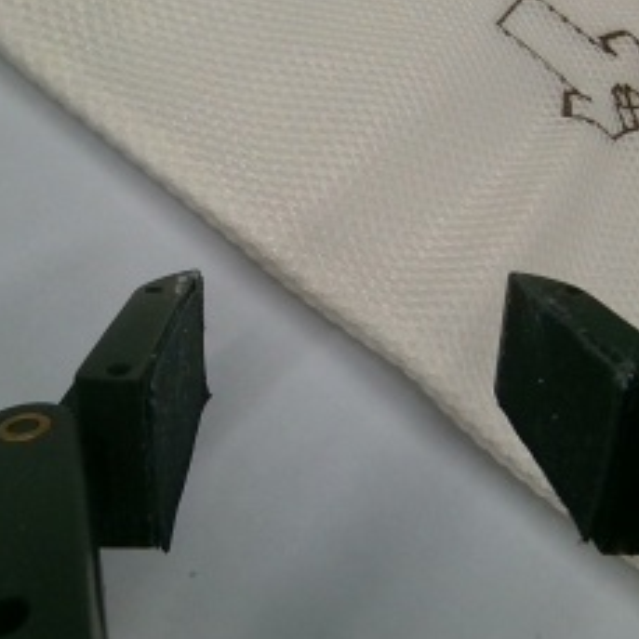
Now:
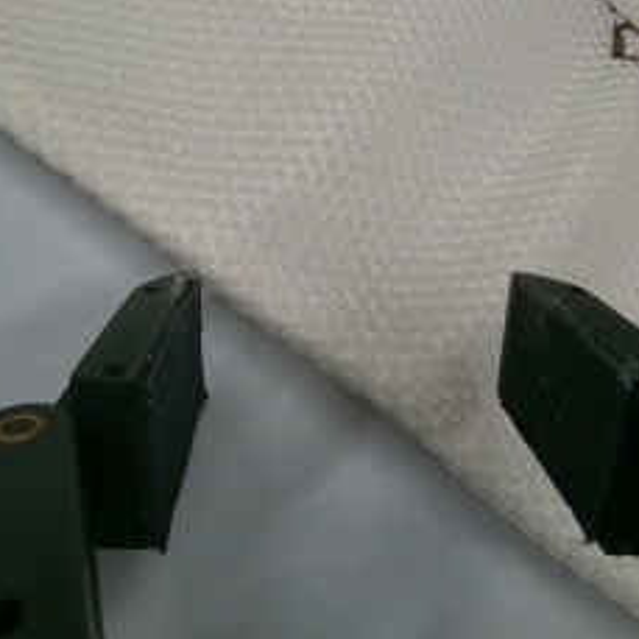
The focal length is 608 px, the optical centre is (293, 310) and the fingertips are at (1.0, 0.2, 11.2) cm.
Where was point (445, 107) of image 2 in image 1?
[436, 145]
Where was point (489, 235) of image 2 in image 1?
[470, 242]
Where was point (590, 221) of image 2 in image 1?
[544, 236]
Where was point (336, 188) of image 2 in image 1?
[357, 201]
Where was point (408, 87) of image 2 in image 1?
[409, 129]
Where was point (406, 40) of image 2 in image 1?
[409, 93]
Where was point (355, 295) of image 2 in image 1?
[374, 279]
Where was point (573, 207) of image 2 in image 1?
[532, 225]
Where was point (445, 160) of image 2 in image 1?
[437, 185]
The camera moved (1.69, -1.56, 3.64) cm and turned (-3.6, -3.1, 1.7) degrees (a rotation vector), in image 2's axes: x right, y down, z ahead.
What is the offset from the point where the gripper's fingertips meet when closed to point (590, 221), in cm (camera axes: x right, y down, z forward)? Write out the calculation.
In image 1: (544, 236)
Lens distortion: small
Corrected for the turn = (544, 236) rotated by (3.6, 3.1, -1.7) degrees = (583, 186)
Parallax in y = 186 - 221 = -35 px
Pixels from centre = 186 - 310 = -124 px
Depth = (focal length · move down - pixels from centre · move ahead) / parallax = (608 · (-1.56) - (-124) · 3.64) / (-35) = (-948.48 - (-451.36)) / (-35) = -497.12 / (-35) = 14.2 cm
Right of the camera = (x - centre x) · depth / focal length = (590 - 293) · 14.2 / 608 = 6.9 cm
Down from the camera = (y - centre y) · depth / focal length = (221 - 310) · 14.2 / 608 = -2.1 cm
Offset = (right, down, depth) - fingertips = (6.9, -2.1, 14.2) - (1.0, 0.2, 11.2) = (5.9, -2.3, 3.0) cm
Is that point where the fingertips would close? no
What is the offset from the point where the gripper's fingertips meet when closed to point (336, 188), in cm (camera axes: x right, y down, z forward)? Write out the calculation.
In image 1: (357, 201)
Lens distortion: small
Corrected for the turn = (357, 201) rotated by (3.6, 3.1, -1.7) degrees = (388, 158)
Parallax in x = 388 - 336 = 52 px
Pixels from centre = 388 - 293 = 95 px
Depth = (focal length · move right - pixels from centre · move ahead) / parallax = (608 · 1.69 - 95 · 3.64) / 52 = (1027.52 - 345.8) / 52 = 681.72 / 52 = 13.1 cm
Right of the camera = (x - centre x) · depth / focal length = (336 - 293) · 13.1 / 608 = 0.9 cm
Down from the camera = (y - centre y) · depth / focal length = (188 - 310) · 13.1 / 608 = -2.6 cm
Offset = (right, down, depth) - fingertips = (0.9, -2.6, 13.1) - (1.0, 0.2, 11.2) = (-0.1, -2.8, 1.9) cm
Is that point where the fingertips would close? no
